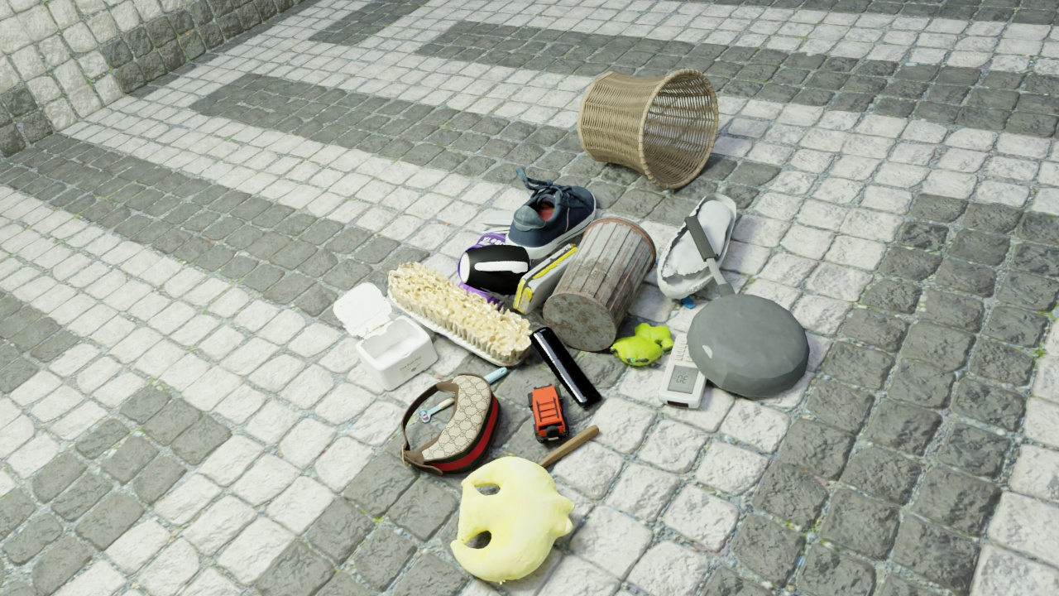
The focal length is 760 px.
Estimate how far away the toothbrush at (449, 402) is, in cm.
118.1
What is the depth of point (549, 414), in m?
1.077
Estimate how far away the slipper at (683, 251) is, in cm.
130.0
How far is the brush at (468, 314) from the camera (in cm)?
124.0
